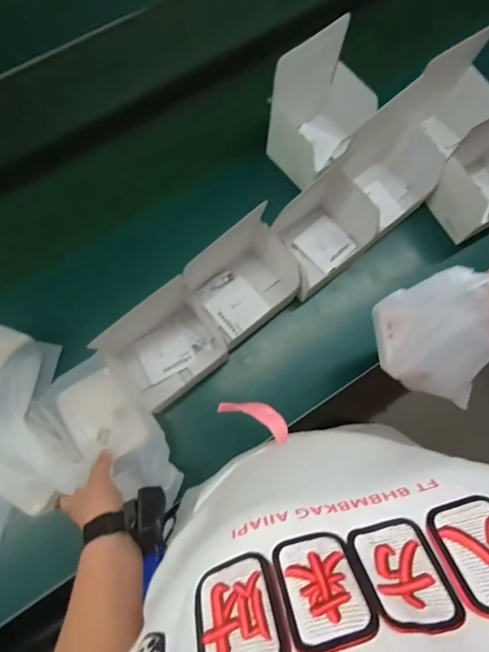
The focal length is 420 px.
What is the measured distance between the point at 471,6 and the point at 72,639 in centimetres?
163.9

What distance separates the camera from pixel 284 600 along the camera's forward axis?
0.202 m

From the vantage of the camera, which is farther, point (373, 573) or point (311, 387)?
point (311, 387)

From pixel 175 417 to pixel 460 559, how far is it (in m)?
0.502

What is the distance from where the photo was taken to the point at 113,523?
0.484 m

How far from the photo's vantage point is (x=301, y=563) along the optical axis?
21.5cm

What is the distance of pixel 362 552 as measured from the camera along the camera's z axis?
22.0 cm

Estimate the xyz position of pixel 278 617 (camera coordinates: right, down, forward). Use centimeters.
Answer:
(1.6, 13.6, 19.6)

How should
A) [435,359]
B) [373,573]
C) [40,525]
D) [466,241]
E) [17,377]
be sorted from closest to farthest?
[373,573] → [435,359] → [17,377] → [40,525] → [466,241]

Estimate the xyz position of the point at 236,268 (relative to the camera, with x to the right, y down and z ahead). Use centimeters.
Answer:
(-1.3, -9.6, 70.2)

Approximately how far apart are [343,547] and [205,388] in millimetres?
466

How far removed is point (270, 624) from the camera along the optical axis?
194mm

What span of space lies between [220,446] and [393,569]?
0.480 meters

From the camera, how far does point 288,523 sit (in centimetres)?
23.9

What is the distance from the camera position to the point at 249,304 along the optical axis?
686 millimetres

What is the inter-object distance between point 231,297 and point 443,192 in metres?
0.397

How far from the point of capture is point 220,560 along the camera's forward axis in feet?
0.757

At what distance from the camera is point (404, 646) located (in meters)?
0.176

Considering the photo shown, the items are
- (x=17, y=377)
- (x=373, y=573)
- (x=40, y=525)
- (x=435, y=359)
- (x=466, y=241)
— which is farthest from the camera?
(x=466, y=241)

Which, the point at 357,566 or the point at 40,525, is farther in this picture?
the point at 40,525

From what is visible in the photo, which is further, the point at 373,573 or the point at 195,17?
the point at 195,17

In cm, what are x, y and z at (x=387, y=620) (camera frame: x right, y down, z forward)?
(6.4, 13.1, 18.7)

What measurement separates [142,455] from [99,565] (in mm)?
154
